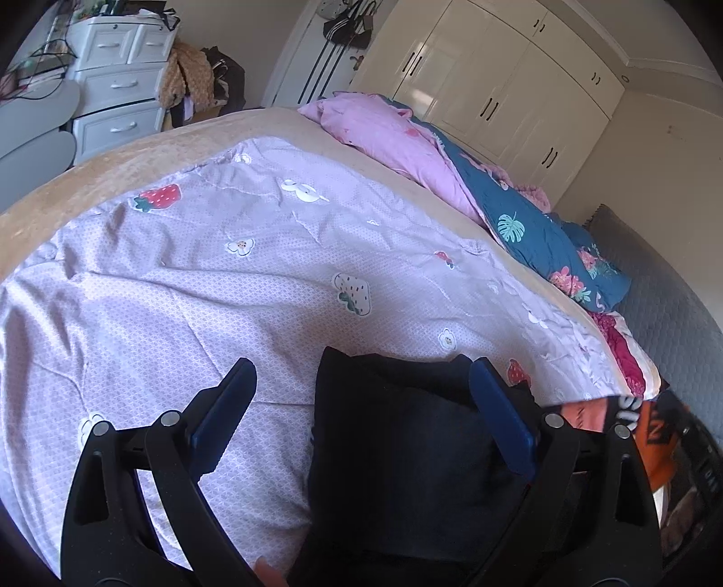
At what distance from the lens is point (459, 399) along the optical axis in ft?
0.910

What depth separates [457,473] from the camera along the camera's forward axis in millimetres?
197

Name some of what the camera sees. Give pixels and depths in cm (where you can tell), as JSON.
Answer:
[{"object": "tan blanket", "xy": [113, 167]}, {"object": "lilac quilt", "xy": [226, 271], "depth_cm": 25.0}]

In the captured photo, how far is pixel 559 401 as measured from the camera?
1.280ft

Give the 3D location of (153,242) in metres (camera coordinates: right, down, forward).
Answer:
(-0.224, -0.049, 0.236)

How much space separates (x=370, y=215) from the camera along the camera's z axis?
1.656 ft

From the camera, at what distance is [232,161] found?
440 mm

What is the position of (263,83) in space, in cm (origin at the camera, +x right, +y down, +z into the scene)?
(-109.4, -229.6, 236.0)

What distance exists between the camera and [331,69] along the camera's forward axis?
92.73 inches

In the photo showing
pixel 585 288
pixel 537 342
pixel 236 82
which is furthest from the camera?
pixel 236 82

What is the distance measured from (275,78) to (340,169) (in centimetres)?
303.8

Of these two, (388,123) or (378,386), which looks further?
(388,123)

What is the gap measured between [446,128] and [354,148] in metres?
1.686

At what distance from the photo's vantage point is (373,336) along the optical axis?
0.995 ft

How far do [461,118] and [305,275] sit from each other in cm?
252.6

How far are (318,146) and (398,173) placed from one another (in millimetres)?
350

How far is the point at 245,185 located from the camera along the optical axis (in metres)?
0.403

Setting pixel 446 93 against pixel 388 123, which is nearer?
pixel 388 123
